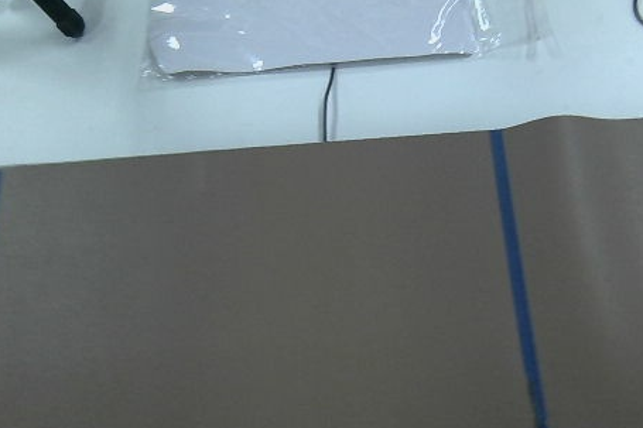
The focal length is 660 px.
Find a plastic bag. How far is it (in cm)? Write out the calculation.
Pixel: (345, 10)
Edge pixels: (153, 13), (537, 13)
Apparent span = 537 - 153 = 384 px
True span ≈ 40.5 cm
Depth = focal length × true span / apparent span = 660 × 40.5 / 384 = 69.6 cm
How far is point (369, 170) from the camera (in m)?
0.51
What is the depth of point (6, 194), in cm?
52.1
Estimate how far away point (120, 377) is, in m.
0.46
